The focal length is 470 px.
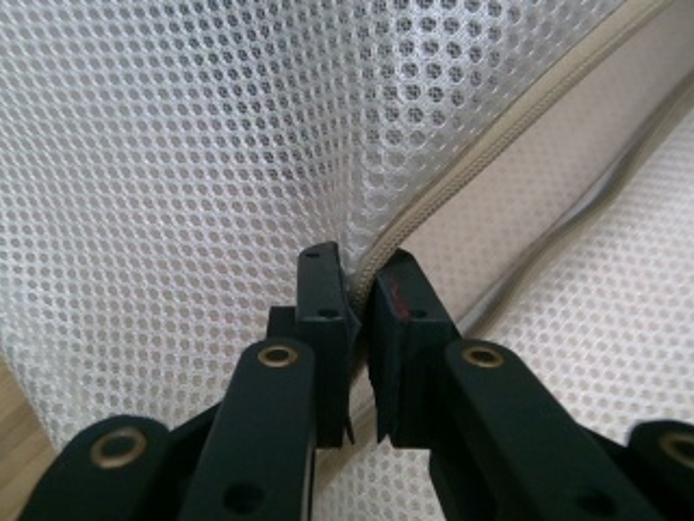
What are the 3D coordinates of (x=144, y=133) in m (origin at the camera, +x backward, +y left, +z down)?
(-0.139, 0.062, -0.039)

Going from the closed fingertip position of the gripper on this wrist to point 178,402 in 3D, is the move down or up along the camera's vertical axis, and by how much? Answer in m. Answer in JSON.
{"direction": "down", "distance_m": 0.029}

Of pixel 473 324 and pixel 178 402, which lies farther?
pixel 473 324

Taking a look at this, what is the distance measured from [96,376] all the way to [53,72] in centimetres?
8.9

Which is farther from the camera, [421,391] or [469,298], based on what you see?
[469,298]

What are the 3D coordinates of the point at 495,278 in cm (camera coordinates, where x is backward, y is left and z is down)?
(-15.3, -4.6, 0.6)

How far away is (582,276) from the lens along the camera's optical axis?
0.154 m

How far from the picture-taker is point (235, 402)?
60 millimetres

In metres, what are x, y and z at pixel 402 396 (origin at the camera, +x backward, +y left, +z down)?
(-0.081, -0.009, 0.023)

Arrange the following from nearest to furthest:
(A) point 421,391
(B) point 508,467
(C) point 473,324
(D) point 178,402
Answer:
(B) point 508,467, (A) point 421,391, (D) point 178,402, (C) point 473,324

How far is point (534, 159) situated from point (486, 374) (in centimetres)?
12.3

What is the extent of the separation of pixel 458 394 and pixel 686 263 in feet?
0.426

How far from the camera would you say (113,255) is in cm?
13.5

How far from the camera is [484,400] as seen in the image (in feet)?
0.204

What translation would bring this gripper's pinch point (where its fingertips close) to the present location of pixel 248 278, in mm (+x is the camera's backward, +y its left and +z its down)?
(-15, 27, -2)

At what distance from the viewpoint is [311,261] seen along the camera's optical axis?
0.099m

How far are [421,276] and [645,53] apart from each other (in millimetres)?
157

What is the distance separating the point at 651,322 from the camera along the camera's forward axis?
14.7cm

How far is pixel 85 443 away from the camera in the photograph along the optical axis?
0.175 feet

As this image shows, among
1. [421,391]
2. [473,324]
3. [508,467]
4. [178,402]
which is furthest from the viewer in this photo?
[473,324]

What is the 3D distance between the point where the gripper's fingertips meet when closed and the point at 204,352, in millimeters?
42

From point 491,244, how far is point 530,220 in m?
0.016

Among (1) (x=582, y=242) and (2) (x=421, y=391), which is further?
(1) (x=582, y=242)

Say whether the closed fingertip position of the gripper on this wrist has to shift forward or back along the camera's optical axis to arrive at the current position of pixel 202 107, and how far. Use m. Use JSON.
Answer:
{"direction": "forward", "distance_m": 0.024}

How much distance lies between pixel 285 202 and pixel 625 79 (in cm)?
14.0

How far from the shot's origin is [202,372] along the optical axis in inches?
4.74

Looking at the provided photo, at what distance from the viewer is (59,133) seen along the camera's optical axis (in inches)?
5.48
